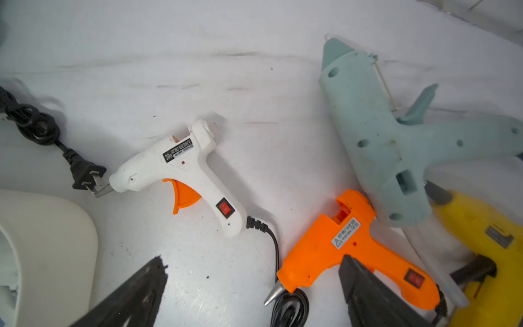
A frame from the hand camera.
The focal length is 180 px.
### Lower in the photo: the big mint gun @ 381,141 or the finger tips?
The finger tips.

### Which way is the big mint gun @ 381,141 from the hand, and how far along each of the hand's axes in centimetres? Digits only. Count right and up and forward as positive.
[9.8, 3.8, 7.5]

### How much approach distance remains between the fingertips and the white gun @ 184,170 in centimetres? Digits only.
8.3

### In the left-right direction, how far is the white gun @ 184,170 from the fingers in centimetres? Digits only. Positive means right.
-6.6

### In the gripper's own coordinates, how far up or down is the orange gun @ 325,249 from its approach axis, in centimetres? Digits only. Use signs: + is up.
-4.3

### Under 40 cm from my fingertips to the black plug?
Yes.

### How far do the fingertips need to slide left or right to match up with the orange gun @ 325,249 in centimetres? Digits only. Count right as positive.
5.8

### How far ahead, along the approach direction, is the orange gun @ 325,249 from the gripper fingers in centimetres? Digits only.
4.7

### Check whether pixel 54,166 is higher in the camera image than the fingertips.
Yes.

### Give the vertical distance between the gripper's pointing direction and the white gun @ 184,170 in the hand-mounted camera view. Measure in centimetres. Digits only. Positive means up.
0.9

